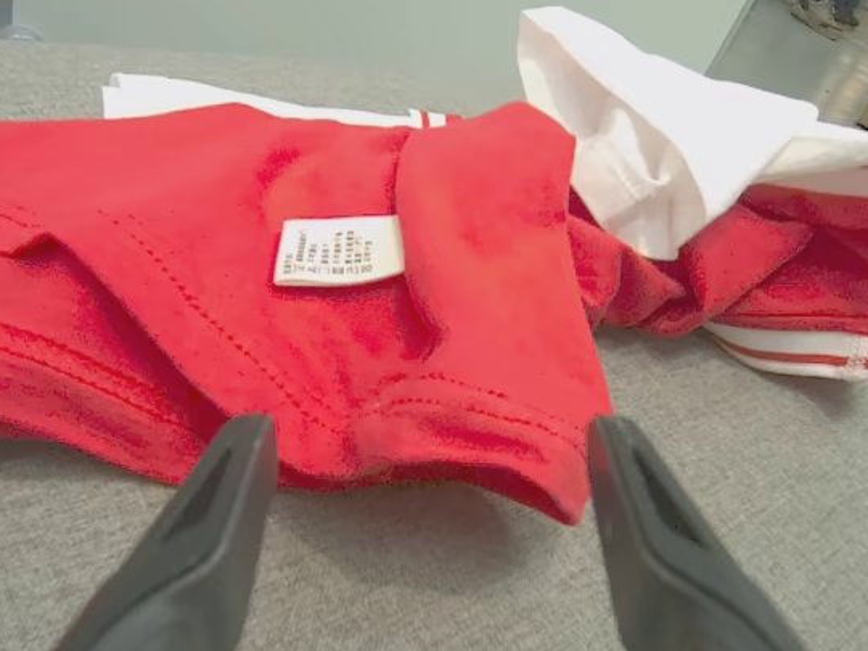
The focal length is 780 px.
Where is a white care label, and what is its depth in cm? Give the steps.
Pixel: (336, 251)
Edge pixels: (277, 254), (401, 248)
Size in the image = √((401 − 277)² + (254 − 248)²) = 124 px
True size ≈ 2.8 cm
Distance = focal length × true size ÷ size in the image = 780 × 2.8 ÷ 124 = 17.6 cm
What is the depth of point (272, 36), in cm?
70.3
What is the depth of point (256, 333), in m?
0.162
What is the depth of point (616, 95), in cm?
23.4
